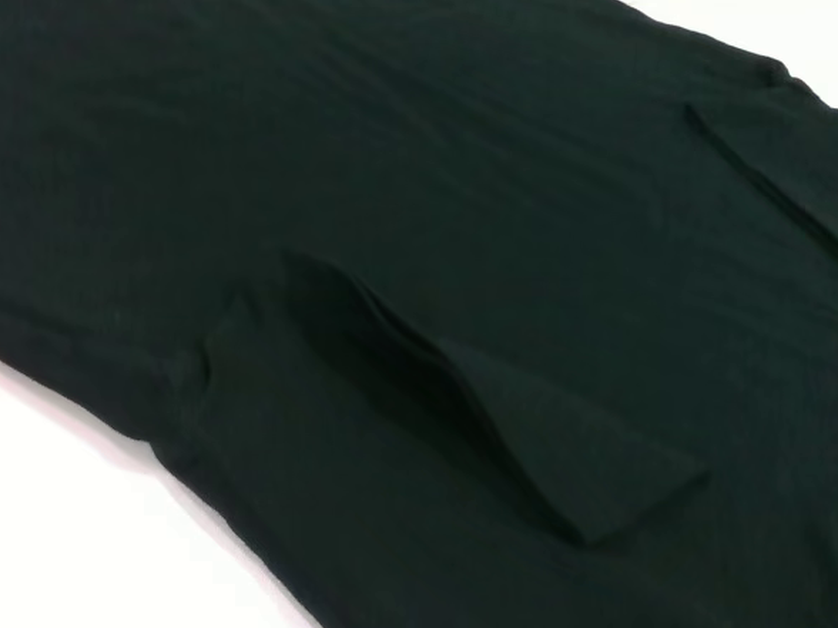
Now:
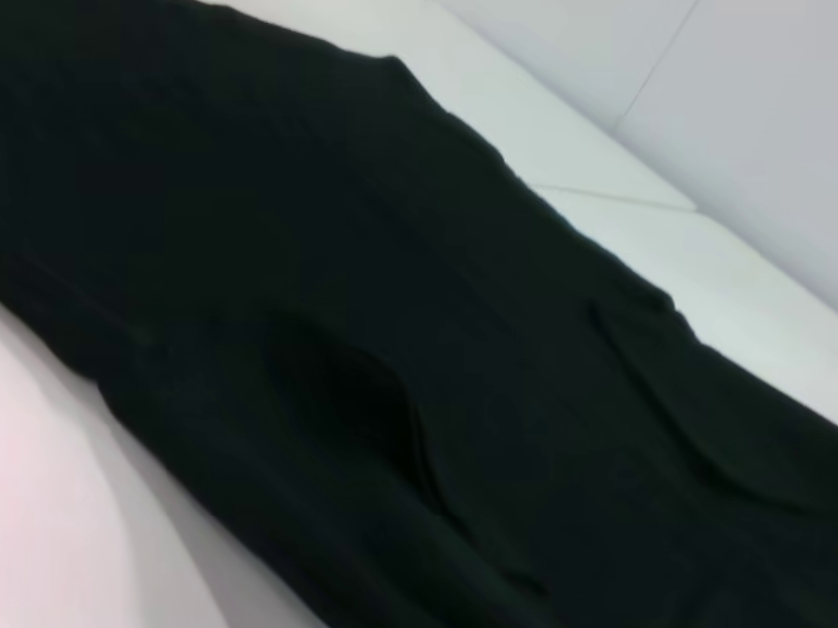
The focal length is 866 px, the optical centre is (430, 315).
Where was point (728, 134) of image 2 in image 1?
out of view
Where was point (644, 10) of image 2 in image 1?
out of view
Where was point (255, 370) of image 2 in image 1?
[445, 460]
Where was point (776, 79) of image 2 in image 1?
out of view
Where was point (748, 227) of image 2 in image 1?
out of view
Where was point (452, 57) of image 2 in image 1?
out of view
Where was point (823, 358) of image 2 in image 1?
out of view
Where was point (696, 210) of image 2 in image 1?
out of view
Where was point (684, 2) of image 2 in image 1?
out of view
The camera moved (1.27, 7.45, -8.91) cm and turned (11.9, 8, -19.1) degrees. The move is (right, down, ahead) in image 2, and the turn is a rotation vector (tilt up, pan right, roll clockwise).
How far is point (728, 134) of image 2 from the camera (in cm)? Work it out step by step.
In image 1: out of view, so can't triangulate
Depth ≈ 103.2 cm
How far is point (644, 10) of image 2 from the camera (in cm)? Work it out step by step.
In image 1: out of view, so can't triangulate
Depth ≈ 109.3 cm
